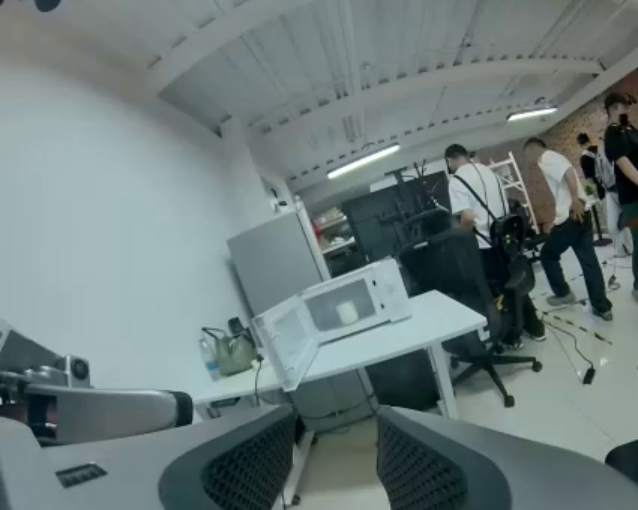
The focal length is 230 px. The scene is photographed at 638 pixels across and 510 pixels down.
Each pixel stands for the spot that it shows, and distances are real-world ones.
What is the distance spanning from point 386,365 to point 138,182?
1.86m

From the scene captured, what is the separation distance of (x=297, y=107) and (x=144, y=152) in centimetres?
195.1

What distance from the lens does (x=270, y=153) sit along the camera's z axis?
3.02 metres

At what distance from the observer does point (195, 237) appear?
136.4 cm

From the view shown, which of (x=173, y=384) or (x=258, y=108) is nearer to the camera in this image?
(x=173, y=384)

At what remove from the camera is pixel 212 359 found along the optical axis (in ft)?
3.40

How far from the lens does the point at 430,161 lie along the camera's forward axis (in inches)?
166.23

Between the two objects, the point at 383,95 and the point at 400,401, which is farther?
the point at 383,95

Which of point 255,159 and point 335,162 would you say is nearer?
point 255,159

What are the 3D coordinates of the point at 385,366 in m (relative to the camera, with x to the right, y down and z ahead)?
(0.445, 0.751, 1.366)

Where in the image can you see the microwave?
(359,305)

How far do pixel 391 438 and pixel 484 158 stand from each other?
17.757 feet

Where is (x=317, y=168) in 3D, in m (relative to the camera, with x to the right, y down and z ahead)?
(-0.041, -1.691, 4.393)

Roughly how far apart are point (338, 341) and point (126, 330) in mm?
880

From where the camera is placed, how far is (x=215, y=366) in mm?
1028

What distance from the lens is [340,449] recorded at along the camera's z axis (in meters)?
1.11

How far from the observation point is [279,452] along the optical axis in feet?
0.27

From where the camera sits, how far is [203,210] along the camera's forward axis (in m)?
1.55
